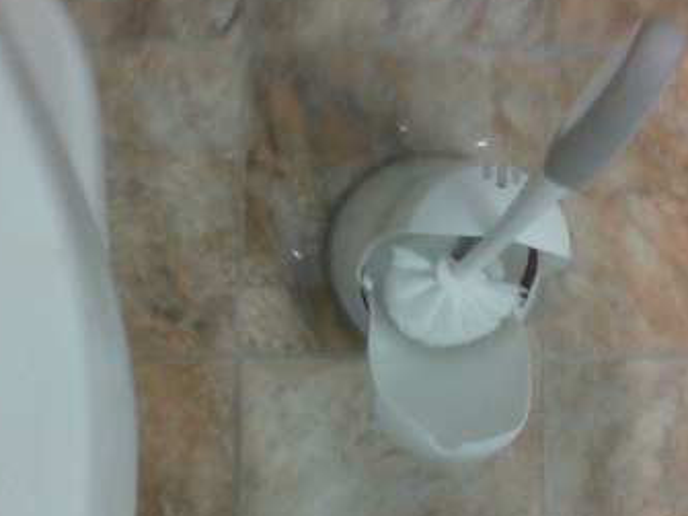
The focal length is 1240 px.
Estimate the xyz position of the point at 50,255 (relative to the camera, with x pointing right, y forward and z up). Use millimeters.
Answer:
(-101, 426, 1)

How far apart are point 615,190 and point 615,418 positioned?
0.15 metres

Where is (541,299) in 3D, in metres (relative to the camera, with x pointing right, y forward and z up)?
(0.127, 0.816, -0.027)

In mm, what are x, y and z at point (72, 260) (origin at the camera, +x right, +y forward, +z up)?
(-94, 429, -1)

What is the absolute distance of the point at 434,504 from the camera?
80.5 centimetres

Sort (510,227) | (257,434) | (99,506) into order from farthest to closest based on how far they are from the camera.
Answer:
1. (257,434)
2. (510,227)
3. (99,506)

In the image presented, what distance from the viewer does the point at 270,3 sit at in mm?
816

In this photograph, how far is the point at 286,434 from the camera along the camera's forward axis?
2.620ft

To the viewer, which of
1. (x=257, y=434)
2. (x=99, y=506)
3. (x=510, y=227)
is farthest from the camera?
(x=257, y=434)

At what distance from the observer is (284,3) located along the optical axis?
0.82m

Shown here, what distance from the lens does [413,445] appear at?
0.65 metres

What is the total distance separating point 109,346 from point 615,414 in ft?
1.49

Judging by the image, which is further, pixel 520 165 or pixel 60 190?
pixel 520 165

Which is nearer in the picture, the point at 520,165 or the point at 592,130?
the point at 592,130

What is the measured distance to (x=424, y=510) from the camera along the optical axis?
805mm

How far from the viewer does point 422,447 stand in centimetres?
64.8

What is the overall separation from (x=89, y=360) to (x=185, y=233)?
379 mm

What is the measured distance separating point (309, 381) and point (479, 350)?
0.14 metres

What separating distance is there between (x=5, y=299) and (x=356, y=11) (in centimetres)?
45.2

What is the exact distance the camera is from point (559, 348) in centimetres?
81.5

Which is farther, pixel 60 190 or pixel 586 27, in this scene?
pixel 586 27

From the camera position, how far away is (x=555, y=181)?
19.16 inches

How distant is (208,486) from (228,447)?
0.092 ft
